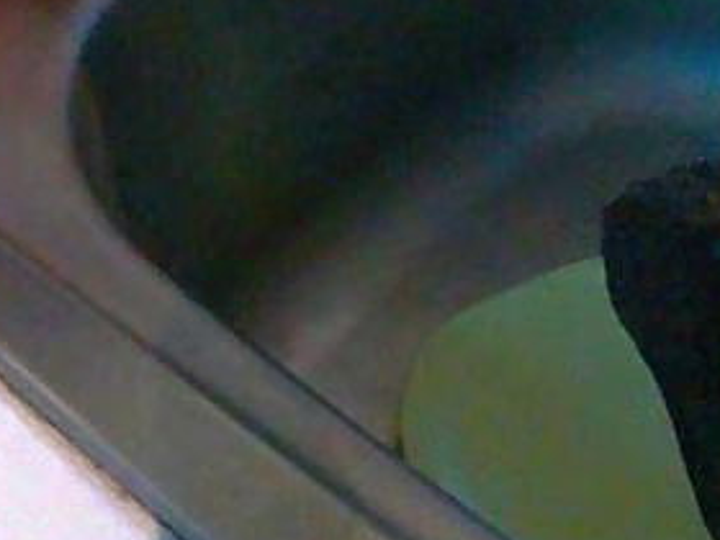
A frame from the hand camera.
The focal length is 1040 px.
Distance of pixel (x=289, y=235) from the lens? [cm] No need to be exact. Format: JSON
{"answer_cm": 38}
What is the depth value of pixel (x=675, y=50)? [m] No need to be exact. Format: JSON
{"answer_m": 0.46}
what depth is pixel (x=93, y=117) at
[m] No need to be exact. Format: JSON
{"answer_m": 0.25}
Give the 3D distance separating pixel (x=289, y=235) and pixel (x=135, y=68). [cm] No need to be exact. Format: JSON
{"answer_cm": 12}
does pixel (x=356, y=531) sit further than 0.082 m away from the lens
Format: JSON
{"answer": true}
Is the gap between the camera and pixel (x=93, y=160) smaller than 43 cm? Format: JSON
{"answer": true}
